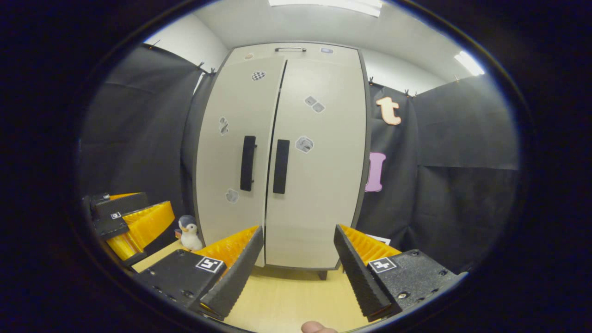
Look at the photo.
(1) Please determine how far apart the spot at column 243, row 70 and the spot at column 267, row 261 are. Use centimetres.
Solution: 71.0 cm
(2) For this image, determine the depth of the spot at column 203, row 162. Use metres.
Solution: 0.381 m
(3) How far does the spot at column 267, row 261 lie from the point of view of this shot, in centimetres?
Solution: 40.4 cm
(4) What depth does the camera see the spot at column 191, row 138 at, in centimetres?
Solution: 81.4 cm
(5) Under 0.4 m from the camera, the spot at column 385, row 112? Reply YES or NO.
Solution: NO
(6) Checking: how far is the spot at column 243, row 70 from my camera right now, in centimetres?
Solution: 34.0 cm
